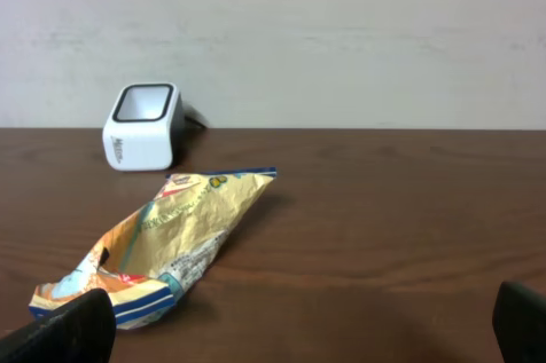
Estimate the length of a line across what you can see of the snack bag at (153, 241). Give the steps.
Actual span ≈ 7.7 cm
Edges: (132, 215), (190, 285)
Apparent span = √((190 − 132)² + (285 − 215)²) = 91 px
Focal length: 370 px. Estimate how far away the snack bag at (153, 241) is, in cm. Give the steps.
Distance from the camera = focal length × actual span ÷ apparent span = 370 × 7.7 ÷ 91 = 31.3 cm
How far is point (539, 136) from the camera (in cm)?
55.6
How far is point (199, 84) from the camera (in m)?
0.589
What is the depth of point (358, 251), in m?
0.354
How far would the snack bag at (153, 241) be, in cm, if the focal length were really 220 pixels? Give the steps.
Distance from the camera = focal length × actual span ÷ apparent span = 220 × 7.7 ÷ 91 = 18.6 cm
